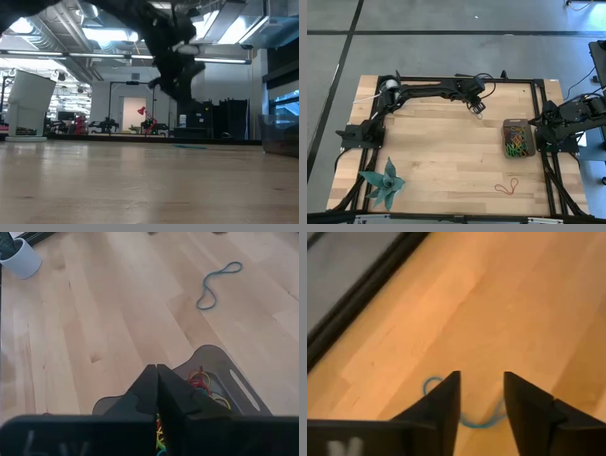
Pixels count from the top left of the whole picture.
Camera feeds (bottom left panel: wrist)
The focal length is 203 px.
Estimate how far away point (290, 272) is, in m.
0.362
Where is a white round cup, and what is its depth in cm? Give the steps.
Location: (20, 259)
Edge pixels: (9, 270), (32, 247)
Apparent size = sqrt((32 - 9)^2 + (270 - 247)^2) = 33 px
Physical size ≈ 9.6 cm
Depth = focal length * physical size / apparent size = 203 * 9.6 / 33 = 59.1 cm
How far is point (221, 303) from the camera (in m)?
0.378
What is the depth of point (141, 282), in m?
0.464
